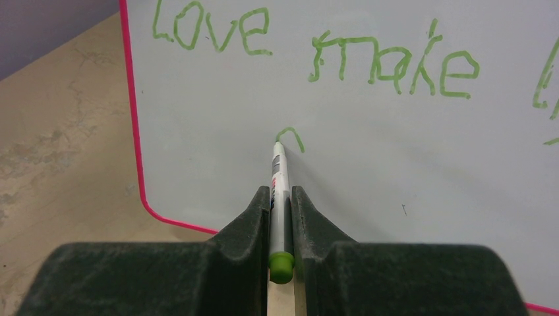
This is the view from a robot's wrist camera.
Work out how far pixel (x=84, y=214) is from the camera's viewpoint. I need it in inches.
12.8 inches
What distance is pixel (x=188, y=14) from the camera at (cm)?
19.6 centimetres
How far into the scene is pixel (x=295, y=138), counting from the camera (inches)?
8.5 inches
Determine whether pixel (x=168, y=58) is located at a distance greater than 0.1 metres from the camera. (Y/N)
Y
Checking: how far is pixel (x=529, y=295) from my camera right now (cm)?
22.6 centimetres
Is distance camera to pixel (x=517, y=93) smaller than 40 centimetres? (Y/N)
Y
